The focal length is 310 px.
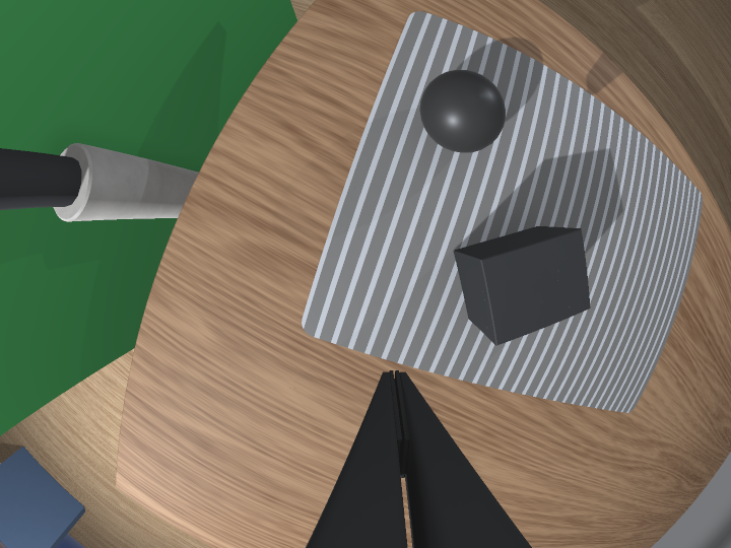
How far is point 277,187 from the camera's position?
0.834 ft

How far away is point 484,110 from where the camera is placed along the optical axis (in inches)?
7.15

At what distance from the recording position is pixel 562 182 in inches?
9.89

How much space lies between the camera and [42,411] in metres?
1.140

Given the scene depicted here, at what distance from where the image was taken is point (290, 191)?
0.255 m

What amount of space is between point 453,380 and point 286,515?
28.6 cm

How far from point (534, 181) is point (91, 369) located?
2.831ft

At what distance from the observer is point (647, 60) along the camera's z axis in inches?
32.38

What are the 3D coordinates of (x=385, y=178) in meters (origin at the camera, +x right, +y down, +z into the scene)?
(0.016, -0.080, 0.252)

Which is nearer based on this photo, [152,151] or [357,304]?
[357,304]

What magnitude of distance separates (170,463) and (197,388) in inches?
6.08

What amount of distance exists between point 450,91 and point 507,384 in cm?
27.0

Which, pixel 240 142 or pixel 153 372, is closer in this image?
pixel 240 142

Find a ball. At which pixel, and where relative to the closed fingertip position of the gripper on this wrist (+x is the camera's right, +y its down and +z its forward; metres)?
(462,111), offset (0.054, -0.153, 0.068)

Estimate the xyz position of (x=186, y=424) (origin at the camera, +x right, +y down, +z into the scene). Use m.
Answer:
(-0.208, 0.175, 0.295)

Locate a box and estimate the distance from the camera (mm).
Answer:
[524, 281], 198 mm

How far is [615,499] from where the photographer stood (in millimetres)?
335

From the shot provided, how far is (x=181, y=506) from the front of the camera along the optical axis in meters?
0.324

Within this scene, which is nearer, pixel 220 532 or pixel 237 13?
pixel 220 532
